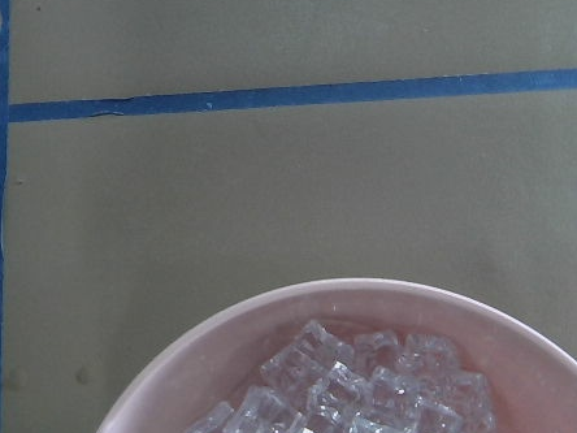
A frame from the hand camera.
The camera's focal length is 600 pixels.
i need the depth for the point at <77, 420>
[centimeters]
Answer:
29.9 cm
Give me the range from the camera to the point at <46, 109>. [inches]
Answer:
12.4 in
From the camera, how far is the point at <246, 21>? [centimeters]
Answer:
31.7 cm
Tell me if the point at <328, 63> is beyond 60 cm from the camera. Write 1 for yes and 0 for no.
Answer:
0
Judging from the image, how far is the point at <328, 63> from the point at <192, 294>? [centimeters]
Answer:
13.9 cm
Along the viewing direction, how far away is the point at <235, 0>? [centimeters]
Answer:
31.8 cm
